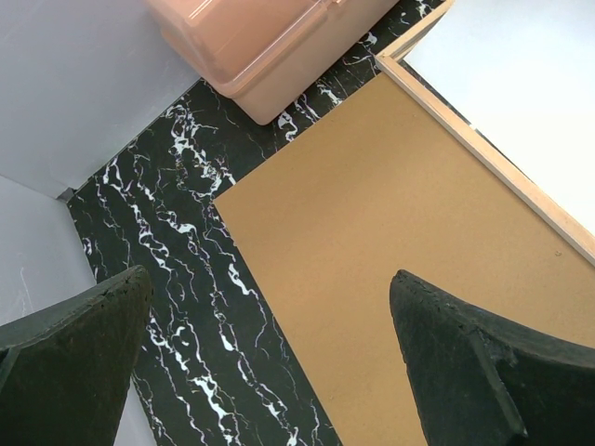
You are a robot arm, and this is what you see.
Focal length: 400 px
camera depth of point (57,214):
697 mm
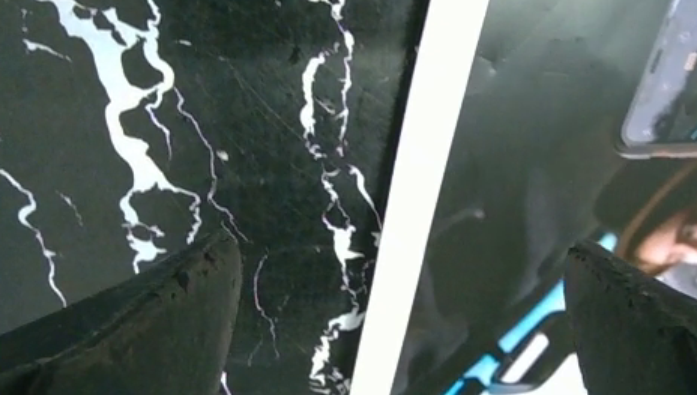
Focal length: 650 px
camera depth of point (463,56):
188 mm
